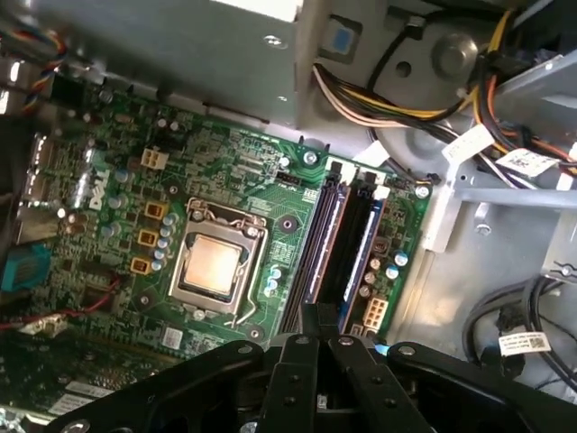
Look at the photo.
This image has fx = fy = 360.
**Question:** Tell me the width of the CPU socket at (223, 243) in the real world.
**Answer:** approximately 0.050 metres

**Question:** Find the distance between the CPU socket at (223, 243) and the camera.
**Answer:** approximately 0.223 metres

